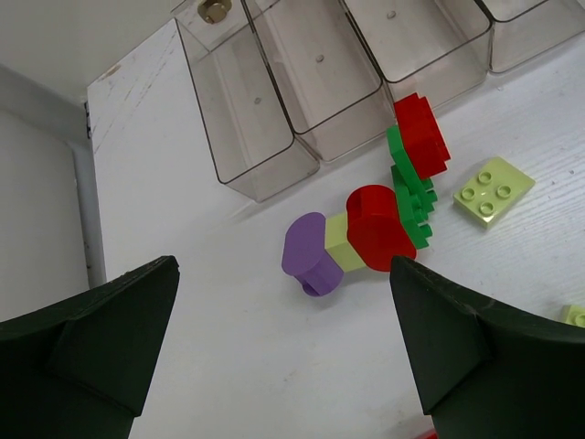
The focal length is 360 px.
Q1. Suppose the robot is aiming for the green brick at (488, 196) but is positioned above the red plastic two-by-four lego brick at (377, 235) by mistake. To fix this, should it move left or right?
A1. right

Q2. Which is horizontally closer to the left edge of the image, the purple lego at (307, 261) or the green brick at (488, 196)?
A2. the purple lego

